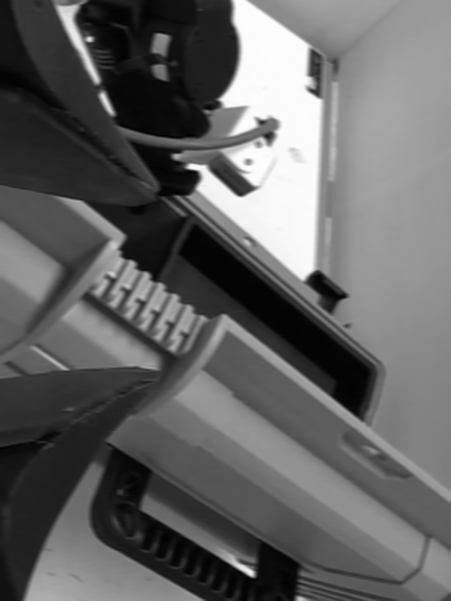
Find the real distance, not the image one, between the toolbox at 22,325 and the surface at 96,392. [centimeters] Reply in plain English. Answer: Best guess: 13.4 cm.
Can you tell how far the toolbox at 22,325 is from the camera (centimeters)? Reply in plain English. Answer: It's about 23.2 cm away.
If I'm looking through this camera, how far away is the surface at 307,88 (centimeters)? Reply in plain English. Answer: Close to 106.1 cm.
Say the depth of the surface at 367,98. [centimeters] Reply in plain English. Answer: Approximately 104.1 cm.
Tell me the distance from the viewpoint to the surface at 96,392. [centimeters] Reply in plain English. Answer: Estimated at 11.0 cm.
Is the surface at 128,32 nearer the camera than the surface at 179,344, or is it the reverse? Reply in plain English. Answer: That would be the surface at 179,344.
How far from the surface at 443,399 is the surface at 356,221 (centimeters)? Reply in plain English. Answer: Straight line: 35.0 cm.
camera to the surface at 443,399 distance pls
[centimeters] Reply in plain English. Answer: It's 70.0 cm away.
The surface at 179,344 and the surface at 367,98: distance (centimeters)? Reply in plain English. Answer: Best guess: 92.3 cm.
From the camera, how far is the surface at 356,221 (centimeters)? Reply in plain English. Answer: Somewhere near 94.6 cm.
